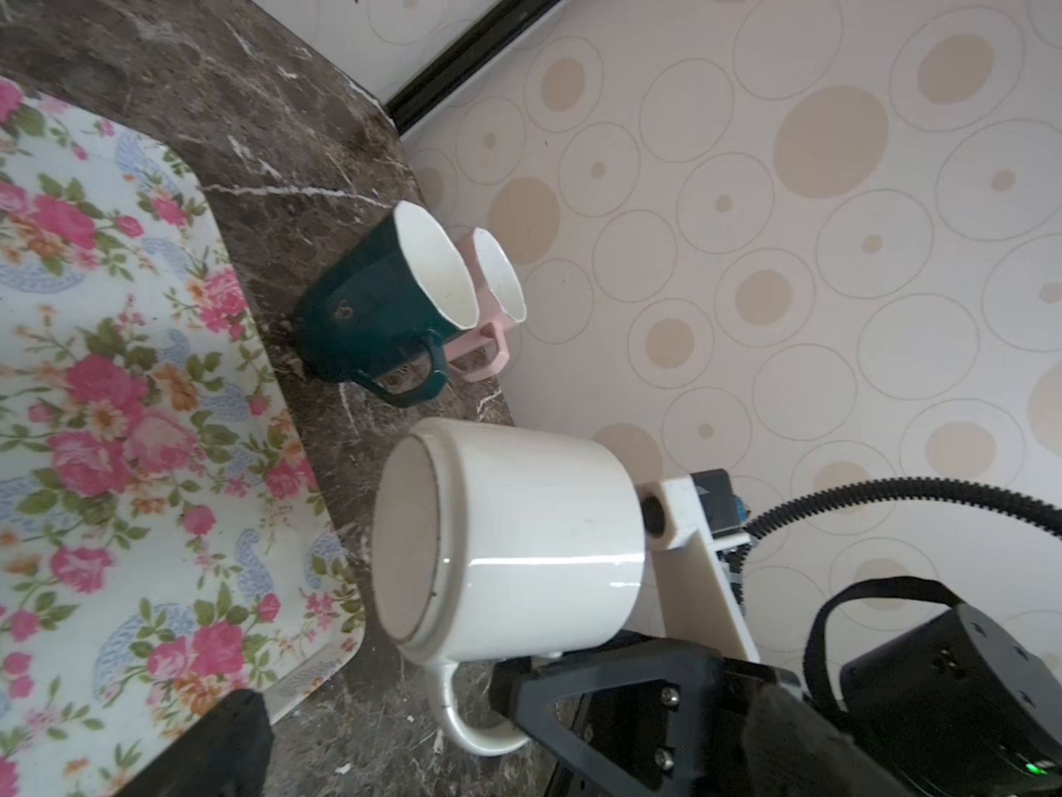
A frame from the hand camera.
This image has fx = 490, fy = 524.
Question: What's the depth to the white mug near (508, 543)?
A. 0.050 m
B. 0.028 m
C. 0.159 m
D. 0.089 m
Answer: C.

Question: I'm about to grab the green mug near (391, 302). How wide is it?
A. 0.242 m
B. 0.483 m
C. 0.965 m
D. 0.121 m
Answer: D.

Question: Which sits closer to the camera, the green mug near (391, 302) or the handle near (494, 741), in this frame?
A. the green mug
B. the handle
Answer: B.

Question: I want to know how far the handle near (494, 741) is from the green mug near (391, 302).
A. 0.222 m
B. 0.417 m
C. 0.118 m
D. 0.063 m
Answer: A.

